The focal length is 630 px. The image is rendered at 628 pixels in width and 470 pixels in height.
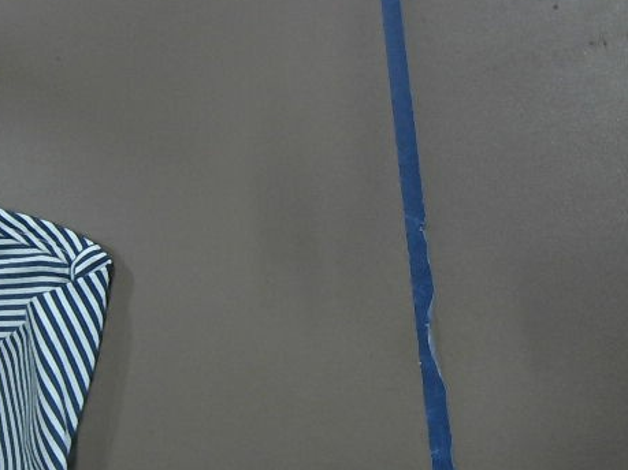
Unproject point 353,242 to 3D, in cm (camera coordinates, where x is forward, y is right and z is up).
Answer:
(30.0, 1.9, -0.4)

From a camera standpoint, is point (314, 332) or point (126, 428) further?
point (126, 428)

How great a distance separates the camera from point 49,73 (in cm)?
40.5

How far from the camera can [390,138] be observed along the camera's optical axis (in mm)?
301

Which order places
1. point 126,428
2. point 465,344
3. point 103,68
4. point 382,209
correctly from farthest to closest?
point 103,68 → point 126,428 → point 382,209 → point 465,344

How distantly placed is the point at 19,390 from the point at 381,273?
21.7 centimetres

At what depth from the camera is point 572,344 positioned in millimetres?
252

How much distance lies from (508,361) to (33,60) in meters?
0.343

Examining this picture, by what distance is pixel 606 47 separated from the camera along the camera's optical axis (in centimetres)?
26.6

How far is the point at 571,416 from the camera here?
248mm

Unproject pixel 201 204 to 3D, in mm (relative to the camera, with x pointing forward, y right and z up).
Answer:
(341, -59, 16)

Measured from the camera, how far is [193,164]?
0.347m

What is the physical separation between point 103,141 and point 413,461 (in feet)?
0.815

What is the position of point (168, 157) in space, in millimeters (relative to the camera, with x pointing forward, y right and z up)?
(355, -80, 43)

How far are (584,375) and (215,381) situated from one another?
0.565 feet

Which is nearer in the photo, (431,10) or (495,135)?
(495,135)

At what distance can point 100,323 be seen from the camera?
35.3 cm

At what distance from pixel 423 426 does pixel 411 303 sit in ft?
0.174

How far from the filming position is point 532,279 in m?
0.263

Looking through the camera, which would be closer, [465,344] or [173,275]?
[465,344]

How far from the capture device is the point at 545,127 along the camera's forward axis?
0.272 metres

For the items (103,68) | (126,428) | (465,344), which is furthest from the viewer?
(103,68)

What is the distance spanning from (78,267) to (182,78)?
4.68 inches
